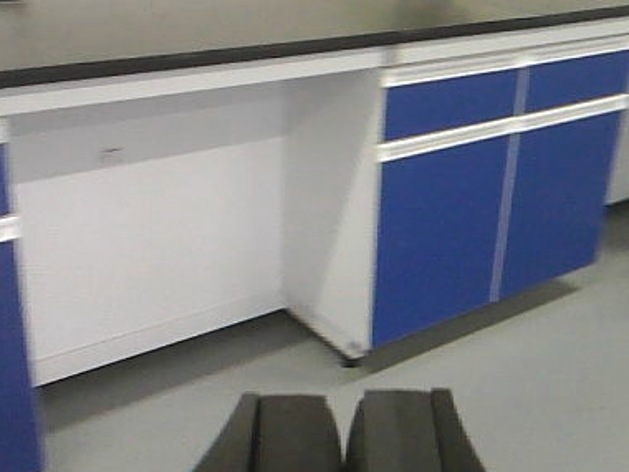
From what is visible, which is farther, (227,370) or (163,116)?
(227,370)

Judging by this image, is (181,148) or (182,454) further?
(181,148)

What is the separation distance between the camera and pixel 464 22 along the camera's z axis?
5.187 ft

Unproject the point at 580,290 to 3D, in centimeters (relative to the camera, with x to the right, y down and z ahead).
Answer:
(71.8, 14.8, 219.5)

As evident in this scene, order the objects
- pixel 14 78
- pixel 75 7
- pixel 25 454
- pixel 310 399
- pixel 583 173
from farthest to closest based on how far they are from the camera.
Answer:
pixel 583 173 → pixel 75 7 → pixel 25 454 → pixel 14 78 → pixel 310 399

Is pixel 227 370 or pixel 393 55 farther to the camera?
pixel 227 370

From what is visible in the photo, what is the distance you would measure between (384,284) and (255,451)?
1.610m

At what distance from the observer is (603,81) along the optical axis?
6.217ft

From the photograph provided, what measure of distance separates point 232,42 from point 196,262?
632 mm

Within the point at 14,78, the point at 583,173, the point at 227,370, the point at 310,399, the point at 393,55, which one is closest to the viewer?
the point at 310,399

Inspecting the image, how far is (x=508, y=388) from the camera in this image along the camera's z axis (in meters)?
1.760

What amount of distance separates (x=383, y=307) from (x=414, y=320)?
111mm

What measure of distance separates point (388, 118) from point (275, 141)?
0.368 meters

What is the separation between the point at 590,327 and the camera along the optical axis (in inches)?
79.36

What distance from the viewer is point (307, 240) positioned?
1.861 meters

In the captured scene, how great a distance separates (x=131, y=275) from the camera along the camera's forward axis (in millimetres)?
1769

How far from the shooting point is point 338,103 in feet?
5.417

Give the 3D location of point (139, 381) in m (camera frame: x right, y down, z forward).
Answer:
(-0.380, 0.318, 1.803)

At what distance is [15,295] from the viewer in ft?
4.137

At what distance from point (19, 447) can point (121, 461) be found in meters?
0.242

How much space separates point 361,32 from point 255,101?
38.7 cm

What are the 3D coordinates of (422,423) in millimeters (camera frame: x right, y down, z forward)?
(15, 25, 110)

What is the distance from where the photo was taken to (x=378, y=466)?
9.9 cm
